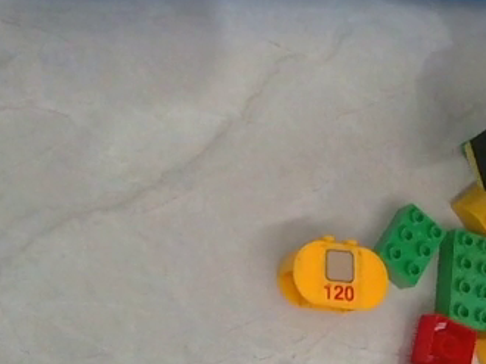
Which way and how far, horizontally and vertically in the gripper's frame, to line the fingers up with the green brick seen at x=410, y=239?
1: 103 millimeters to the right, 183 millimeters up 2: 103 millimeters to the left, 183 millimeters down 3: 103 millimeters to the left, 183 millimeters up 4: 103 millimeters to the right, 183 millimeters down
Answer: 4
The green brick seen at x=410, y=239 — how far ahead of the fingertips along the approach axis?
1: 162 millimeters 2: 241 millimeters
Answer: 2
